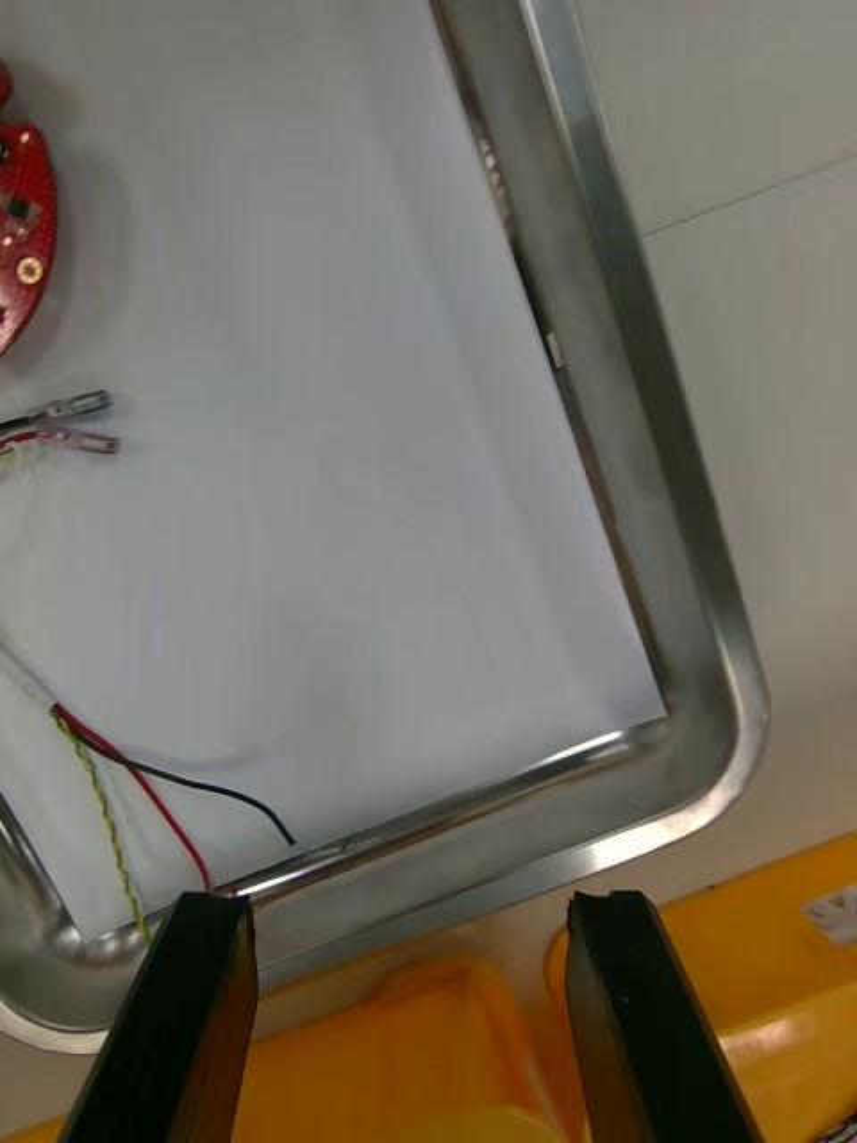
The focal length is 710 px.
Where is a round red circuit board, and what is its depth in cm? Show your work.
Pixel: (27, 191)
Endpoints: (28, 124), (28, 320)
Span in pixels = 320 - 124 = 196 px
Actual span ≈ 4.7 cm
Depth = focal length * actual span / span in pixels = 710 * 4.7 / 196 = 17.0 cm
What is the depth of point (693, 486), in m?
0.190
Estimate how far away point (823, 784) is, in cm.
25.2
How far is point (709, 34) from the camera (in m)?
0.193
